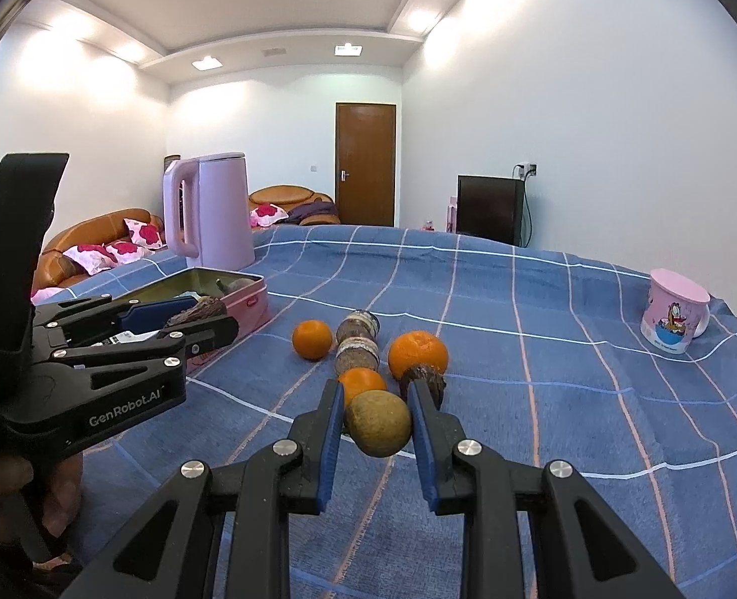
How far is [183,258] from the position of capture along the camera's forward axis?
0.55 m

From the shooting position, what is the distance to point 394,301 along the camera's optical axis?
1.259 feet

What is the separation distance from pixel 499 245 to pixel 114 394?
1.582ft

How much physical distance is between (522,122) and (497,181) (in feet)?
1.43

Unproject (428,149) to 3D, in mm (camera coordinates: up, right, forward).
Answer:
(1668, 656, 3081)

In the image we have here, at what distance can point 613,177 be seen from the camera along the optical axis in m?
0.91

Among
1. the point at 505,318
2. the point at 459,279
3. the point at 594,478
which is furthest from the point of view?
the point at 459,279

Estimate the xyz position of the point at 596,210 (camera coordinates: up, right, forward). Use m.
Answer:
(0.403, 1.007, 1.051)

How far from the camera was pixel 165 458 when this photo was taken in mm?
145

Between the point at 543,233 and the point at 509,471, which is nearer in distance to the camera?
the point at 509,471

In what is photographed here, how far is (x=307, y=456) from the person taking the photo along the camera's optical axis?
7.6 cm

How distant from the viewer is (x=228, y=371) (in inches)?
9.46

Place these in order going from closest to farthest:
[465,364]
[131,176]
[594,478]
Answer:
[594,478]
[465,364]
[131,176]

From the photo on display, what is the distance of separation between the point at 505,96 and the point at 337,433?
2218mm

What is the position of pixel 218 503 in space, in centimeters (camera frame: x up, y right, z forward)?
(-5.2, -3.9, 6.0)

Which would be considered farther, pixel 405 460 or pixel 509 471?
pixel 405 460

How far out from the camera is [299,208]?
3522 mm

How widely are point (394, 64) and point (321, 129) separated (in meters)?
1.52

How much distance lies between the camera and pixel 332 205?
3.70 m

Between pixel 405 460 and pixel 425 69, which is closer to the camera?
pixel 405 460

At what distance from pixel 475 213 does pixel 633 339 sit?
1.81m

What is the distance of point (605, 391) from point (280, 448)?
0.845 feet

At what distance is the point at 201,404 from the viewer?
0.20m
